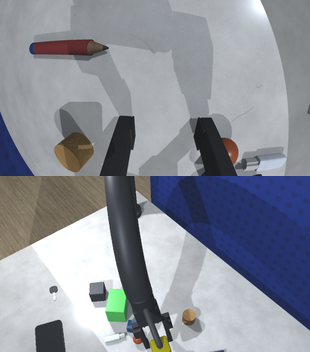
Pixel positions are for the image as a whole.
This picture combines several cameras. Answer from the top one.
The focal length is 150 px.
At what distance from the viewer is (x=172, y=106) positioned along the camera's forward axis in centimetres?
12.3

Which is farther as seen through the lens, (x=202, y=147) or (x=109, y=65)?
(x=109, y=65)

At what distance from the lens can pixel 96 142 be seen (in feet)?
0.483

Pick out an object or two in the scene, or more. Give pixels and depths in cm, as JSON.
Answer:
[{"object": "plug", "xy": [264, 162], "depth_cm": 10.8}, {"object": "marker", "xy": [67, 47], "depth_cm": 11.3}, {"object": "cylinder", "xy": [74, 151], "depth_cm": 12.2}]

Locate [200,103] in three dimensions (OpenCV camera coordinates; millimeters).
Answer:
(38, 13, 118)

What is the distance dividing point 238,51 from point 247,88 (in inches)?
1.27

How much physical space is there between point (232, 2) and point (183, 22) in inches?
1.81

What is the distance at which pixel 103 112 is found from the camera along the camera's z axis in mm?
136

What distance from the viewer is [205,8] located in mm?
101

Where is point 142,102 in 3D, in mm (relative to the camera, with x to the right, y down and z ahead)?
(-11, 12, 127)

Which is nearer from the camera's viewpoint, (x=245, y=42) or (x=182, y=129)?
(x=245, y=42)

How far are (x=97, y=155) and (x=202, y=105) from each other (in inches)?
5.10

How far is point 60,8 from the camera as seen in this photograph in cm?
12.0

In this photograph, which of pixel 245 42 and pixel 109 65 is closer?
pixel 245 42

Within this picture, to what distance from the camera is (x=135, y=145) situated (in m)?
0.138

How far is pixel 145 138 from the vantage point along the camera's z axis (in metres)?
0.134

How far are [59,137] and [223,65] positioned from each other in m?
0.207

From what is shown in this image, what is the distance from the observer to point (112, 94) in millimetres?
130
